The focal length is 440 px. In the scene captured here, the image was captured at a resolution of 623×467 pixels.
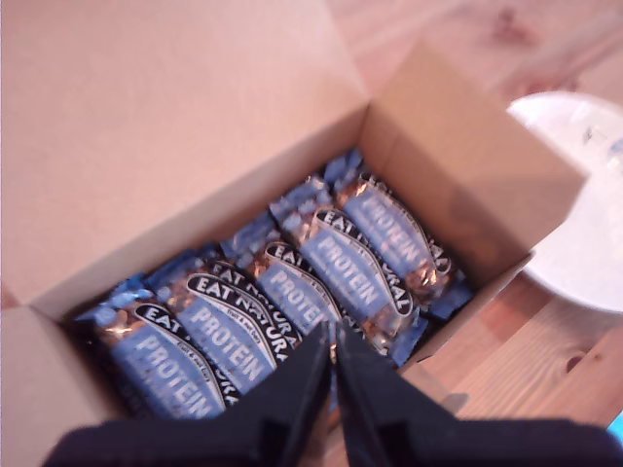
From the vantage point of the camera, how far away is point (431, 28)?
1.510 ft

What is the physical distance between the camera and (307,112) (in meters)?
0.273

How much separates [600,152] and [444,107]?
217mm

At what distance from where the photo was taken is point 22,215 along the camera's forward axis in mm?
214

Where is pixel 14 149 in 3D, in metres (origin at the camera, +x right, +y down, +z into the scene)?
(-0.145, -0.043, 0.211)

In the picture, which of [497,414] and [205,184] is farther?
[497,414]

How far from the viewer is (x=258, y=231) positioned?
0.321 m

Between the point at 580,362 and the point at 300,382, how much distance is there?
0.312m

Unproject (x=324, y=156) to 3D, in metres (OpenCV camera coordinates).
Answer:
(0.005, -0.059, 0.315)

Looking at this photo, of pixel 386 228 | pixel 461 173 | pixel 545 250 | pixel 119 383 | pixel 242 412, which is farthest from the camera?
pixel 545 250

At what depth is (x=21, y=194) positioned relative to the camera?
214 millimetres

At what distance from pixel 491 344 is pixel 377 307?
104 millimetres

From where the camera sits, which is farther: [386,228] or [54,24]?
[386,228]

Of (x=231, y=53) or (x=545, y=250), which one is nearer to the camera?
(x=231, y=53)

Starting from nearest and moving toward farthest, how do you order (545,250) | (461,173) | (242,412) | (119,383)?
(242,412) → (119,383) → (461,173) → (545,250)

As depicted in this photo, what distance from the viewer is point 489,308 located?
13.22 inches

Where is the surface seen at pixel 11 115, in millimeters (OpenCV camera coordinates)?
(-146, -59, 210)

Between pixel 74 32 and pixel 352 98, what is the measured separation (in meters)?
0.159

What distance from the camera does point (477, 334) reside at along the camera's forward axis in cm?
32.6

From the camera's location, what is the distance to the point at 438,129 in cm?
27.4

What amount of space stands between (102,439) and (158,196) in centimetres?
19.9

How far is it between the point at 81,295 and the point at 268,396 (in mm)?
198

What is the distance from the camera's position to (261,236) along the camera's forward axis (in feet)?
1.050
